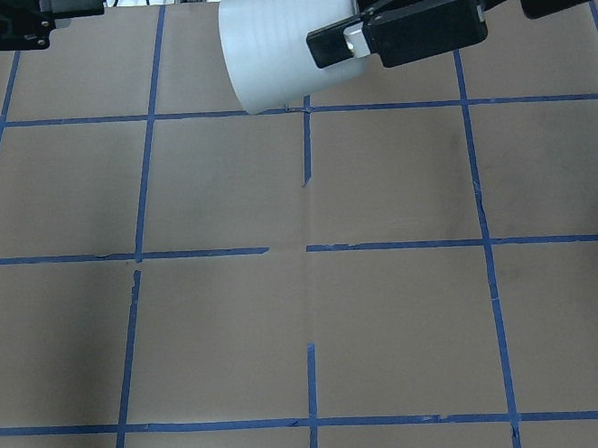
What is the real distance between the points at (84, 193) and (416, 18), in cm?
71.8
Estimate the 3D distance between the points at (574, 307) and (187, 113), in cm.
63.2
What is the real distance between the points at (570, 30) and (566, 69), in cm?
7.8
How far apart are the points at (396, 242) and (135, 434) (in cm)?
42.8
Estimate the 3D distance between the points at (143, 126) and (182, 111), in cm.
6.6
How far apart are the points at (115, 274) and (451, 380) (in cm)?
47.7
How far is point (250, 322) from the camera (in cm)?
84.2
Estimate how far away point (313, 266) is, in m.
0.87
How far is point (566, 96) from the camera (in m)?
0.96
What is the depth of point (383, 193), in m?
0.91
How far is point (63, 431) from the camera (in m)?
0.80
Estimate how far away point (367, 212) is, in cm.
90.4
